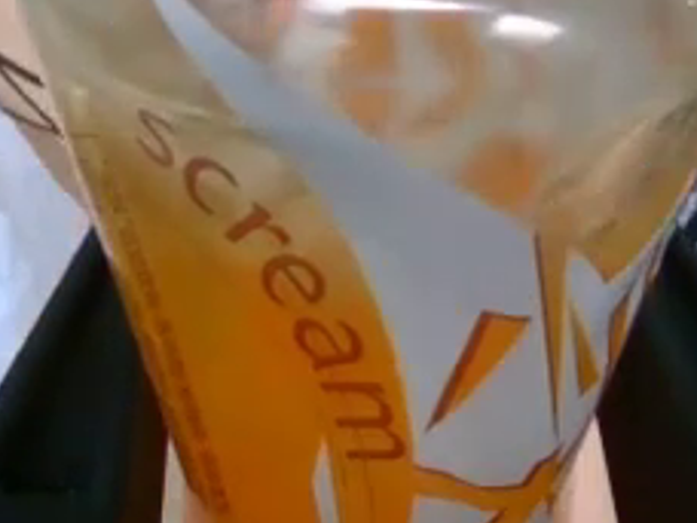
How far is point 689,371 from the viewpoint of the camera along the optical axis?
93mm

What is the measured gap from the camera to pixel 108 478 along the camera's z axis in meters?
0.08

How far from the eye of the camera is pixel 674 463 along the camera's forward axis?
0.09 m

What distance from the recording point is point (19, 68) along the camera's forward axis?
68.4cm

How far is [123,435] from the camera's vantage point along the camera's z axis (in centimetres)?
8.5
